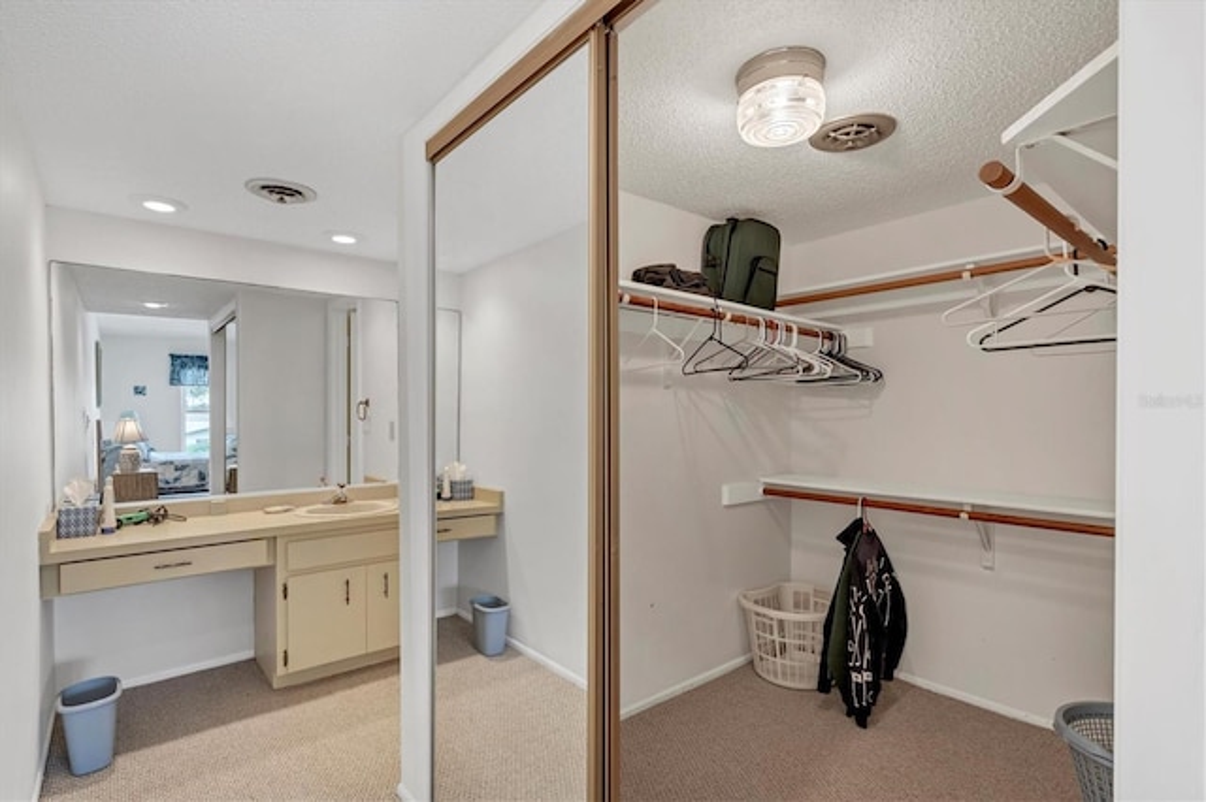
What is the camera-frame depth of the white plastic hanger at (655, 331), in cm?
158.2
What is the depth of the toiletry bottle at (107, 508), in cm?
265.0
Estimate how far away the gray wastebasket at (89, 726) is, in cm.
223.8
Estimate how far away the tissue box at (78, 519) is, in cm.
255.7
